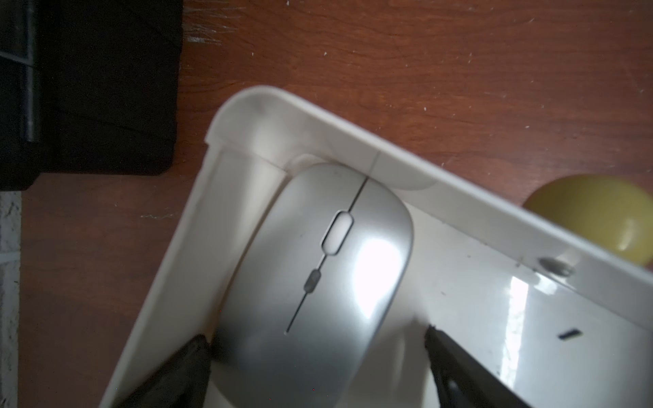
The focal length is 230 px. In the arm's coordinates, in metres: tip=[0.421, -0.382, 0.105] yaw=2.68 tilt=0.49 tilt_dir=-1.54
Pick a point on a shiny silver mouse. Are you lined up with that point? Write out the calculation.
Shiny silver mouse: at (318, 269)
Spot straight below the gripper: (348, 273)
Gap right in the image ≈ -0.002 m
Gap up in the image ≈ 0.027 m
Image right, in the arm's axes = (cos(yaw), sin(yaw)) = (cos(2.68), sin(2.68)) = (-0.895, 0.445)
Image up, in the arm's axes = (-sin(yaw), cos(yaw)) = (-0.445, -0.895)
Move = gap right · image right + gap up · image up = -0.002 · (-0.895, 0.445) + 0.027 · (-0.445, -0.895) = (-0.010, -0.025) m
Target = tip + move = (0.421, -0.382) + (-0.010, -0.025) = (0.411, -0.407) m
Length of the move = √((-0.010)² + (-0.025)²) = 0.027 m
Lined up (within 0.02 m)? 0.027 ≥ 0.02, so no
